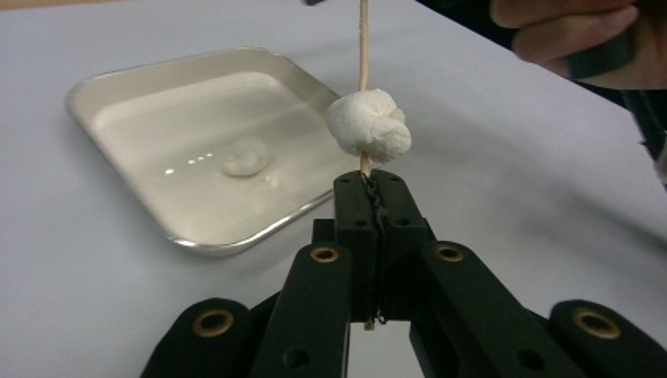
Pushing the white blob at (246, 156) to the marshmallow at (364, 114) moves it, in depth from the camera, closer
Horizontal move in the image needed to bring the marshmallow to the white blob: left.
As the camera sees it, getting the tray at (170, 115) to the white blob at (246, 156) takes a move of 5.3 cm right, 2.8 cm down and 1.4 cm back.
